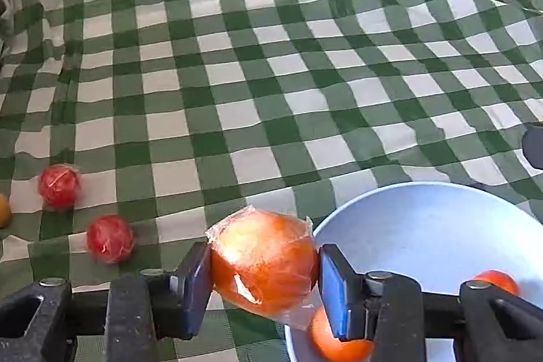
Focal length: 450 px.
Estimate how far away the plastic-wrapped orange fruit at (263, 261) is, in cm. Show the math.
Real size ≈ 3.5 cm
Edges: (259, 210), (269, 315)
Apparent size = sqrt((269 - 259)^2 + (315 - 210)^2) = 105 px
Distance from the camera = focal length * real size / apparent size = 450 * 3.5 / 105 = 15.0 cm
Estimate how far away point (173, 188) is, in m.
0.324
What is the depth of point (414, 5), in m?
0.513
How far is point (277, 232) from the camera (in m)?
0.144
